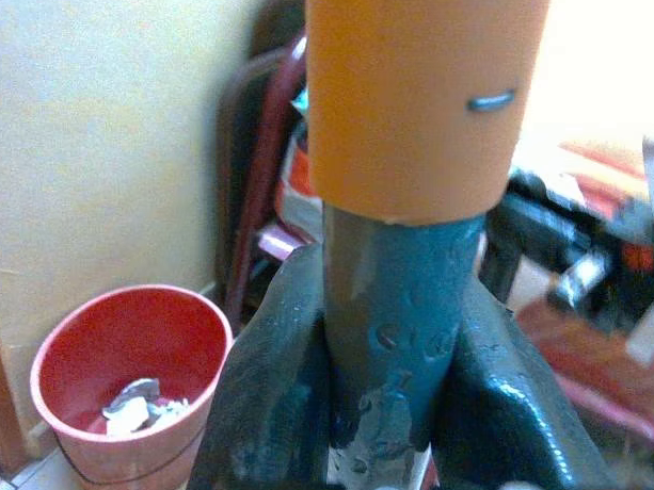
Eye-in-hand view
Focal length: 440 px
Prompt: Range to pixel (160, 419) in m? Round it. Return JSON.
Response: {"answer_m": 0.78}

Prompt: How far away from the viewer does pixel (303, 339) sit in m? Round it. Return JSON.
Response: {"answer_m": 0.06}

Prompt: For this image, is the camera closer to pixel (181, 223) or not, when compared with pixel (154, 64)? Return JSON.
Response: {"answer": false}

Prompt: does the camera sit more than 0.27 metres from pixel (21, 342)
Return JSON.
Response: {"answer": true}

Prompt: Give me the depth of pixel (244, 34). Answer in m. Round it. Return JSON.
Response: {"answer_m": 0.78}

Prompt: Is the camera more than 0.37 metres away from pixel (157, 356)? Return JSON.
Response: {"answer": true}

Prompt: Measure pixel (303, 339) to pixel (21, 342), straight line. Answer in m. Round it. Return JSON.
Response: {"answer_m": 0.71}

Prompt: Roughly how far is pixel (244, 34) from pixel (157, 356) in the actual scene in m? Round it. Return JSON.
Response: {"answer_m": 0.61}

